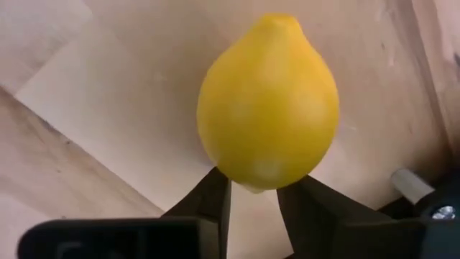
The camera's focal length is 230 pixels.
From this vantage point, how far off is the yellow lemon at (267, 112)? 61 mm.
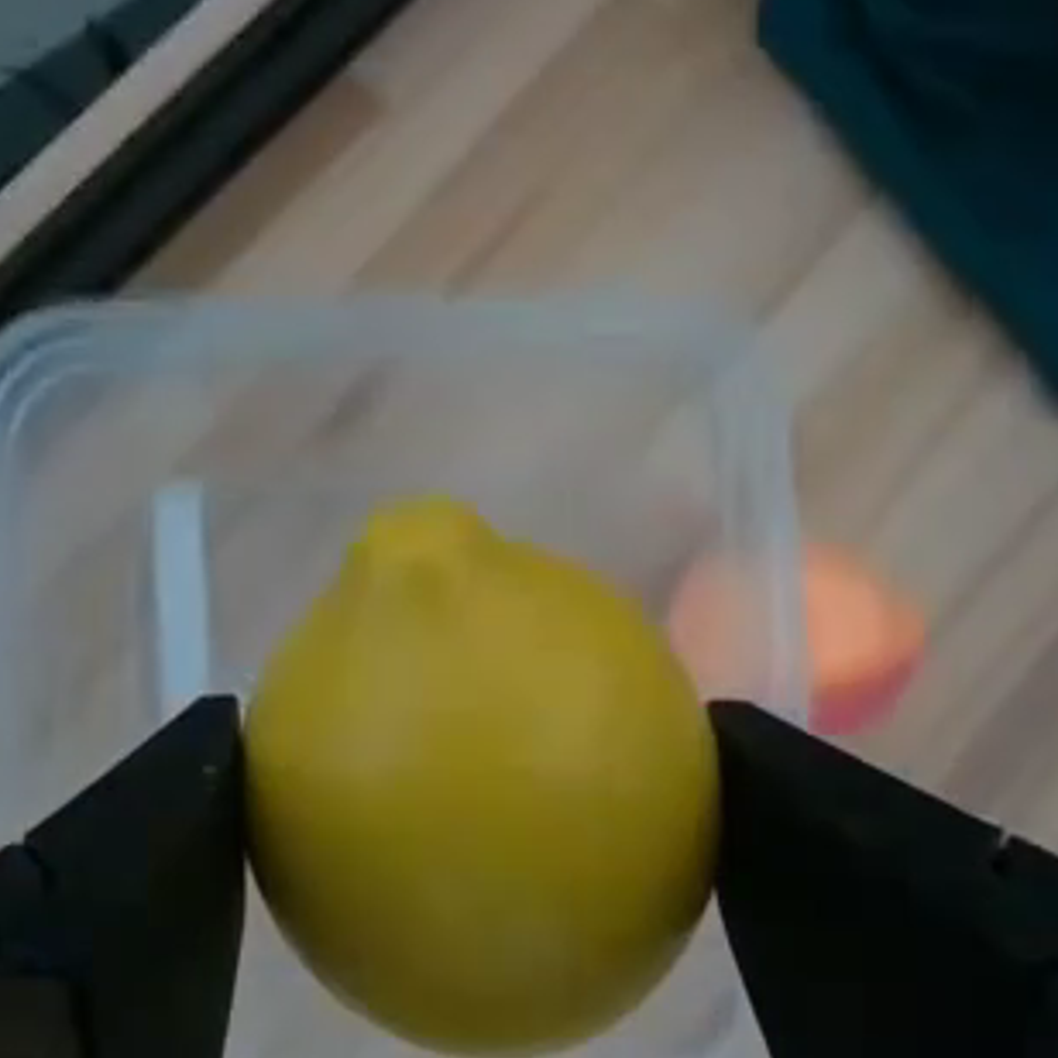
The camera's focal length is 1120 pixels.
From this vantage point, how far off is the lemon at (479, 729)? 83 mm.
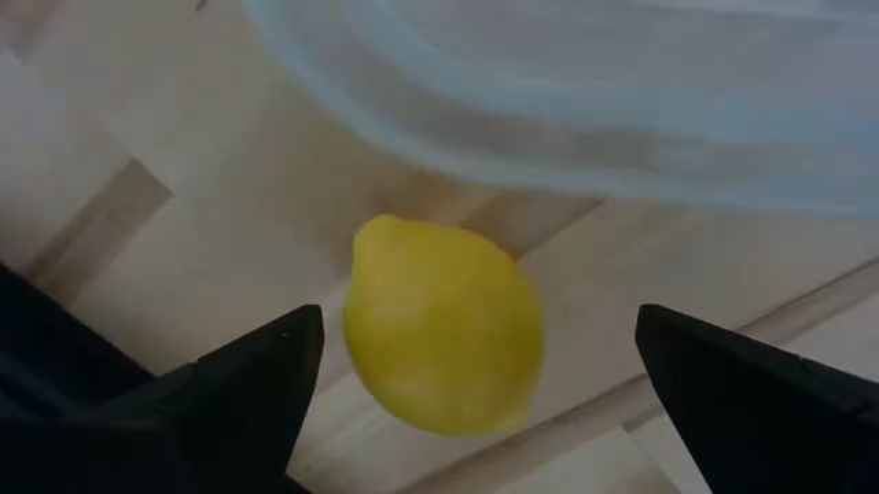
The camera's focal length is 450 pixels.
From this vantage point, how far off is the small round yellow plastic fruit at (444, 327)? 101 mm.
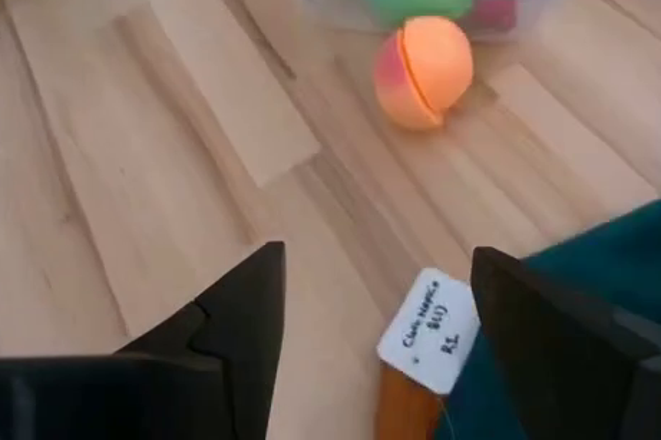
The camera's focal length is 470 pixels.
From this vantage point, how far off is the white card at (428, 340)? 207 mm.
